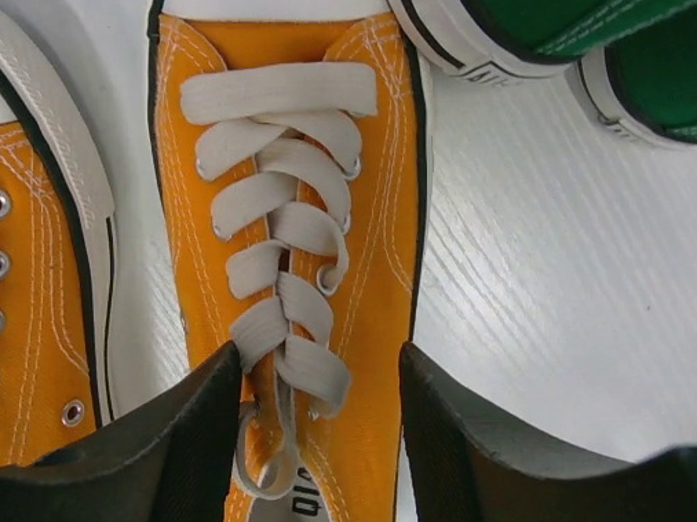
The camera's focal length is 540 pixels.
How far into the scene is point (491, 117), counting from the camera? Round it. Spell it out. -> eighteen centimetres
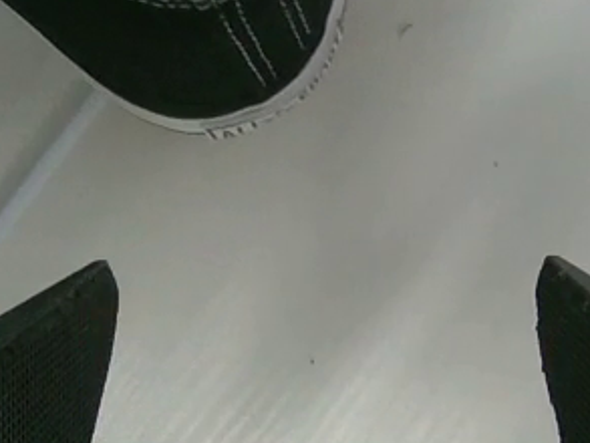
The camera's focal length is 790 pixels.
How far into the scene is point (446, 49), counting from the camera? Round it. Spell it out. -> twenty-two centimetres
